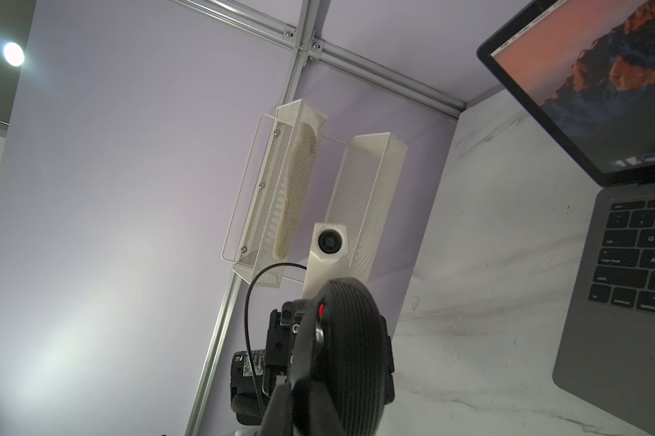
Lining the jaws up with the laptop at pixel (595,62) requires a translation of 10 inches to the right and 4 inches up.
Depth-wise, along the approach, the laptop at pixel (595,62) lies in front of the fingers by 8 inches.
